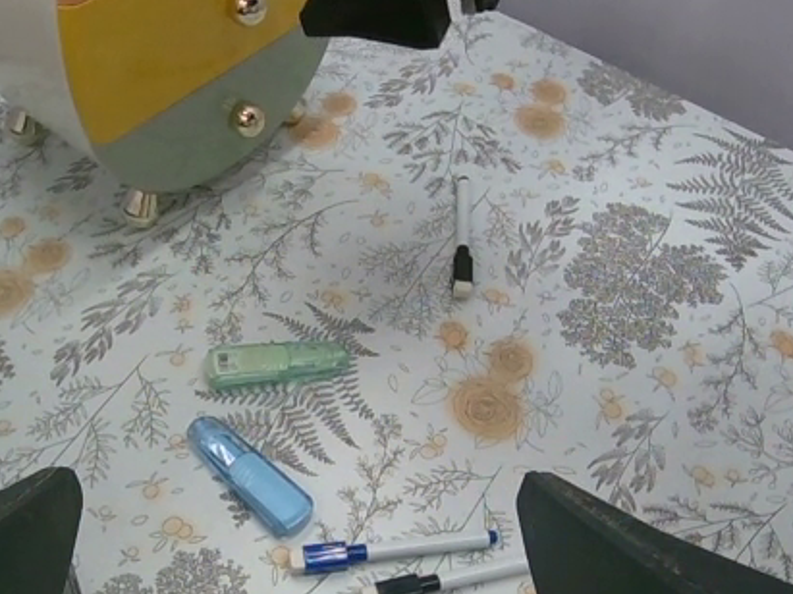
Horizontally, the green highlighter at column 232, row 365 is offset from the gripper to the left.
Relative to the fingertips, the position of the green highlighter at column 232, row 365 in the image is higher.
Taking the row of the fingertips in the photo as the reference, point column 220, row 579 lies below it.
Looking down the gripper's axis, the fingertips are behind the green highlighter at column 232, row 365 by 8.5 in.
